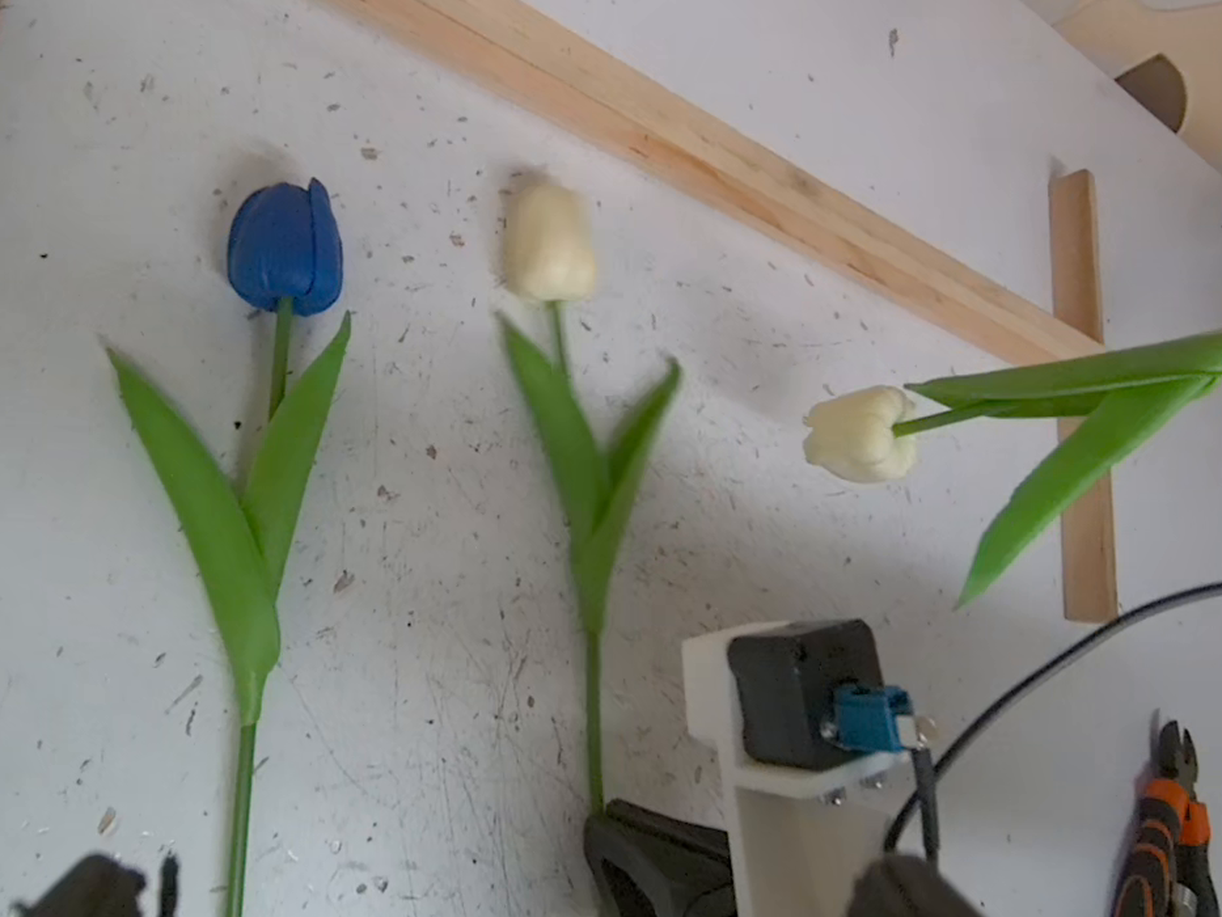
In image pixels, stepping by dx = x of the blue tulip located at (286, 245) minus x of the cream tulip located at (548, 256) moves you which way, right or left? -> left
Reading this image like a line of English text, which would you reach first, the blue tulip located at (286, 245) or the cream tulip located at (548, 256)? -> the blue tulip
